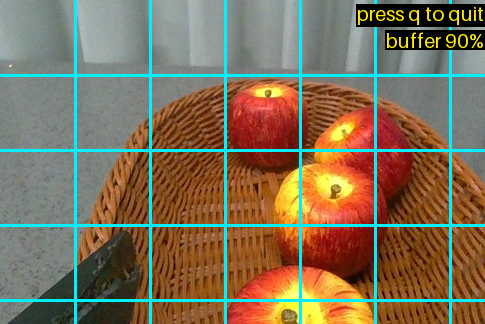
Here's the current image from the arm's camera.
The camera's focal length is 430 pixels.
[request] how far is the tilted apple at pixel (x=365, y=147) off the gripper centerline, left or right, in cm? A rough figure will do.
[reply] right 6 cm
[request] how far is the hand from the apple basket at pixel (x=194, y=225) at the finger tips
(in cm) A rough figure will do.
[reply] 23 cm
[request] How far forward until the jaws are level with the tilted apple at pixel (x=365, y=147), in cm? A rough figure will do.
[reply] 17 cm
